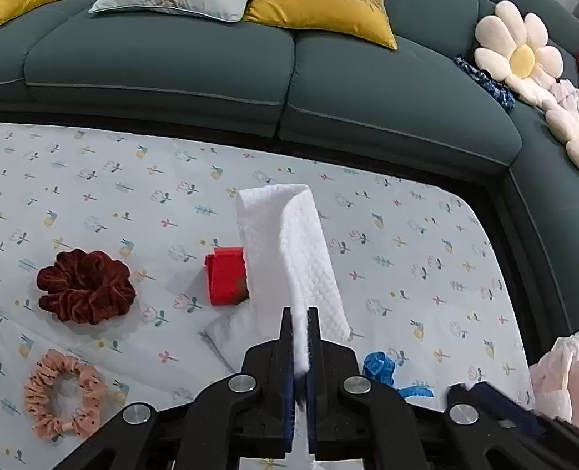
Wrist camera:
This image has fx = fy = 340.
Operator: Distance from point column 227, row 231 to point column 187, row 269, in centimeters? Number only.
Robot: 5.9
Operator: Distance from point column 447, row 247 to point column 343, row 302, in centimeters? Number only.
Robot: 17.0
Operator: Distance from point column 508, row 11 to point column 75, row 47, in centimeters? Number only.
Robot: 150.8
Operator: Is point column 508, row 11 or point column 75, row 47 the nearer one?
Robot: point column 75, row 47
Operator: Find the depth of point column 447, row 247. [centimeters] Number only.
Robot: 39.2
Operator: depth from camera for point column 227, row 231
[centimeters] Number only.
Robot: 33.7
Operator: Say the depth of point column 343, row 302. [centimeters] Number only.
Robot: 31.6
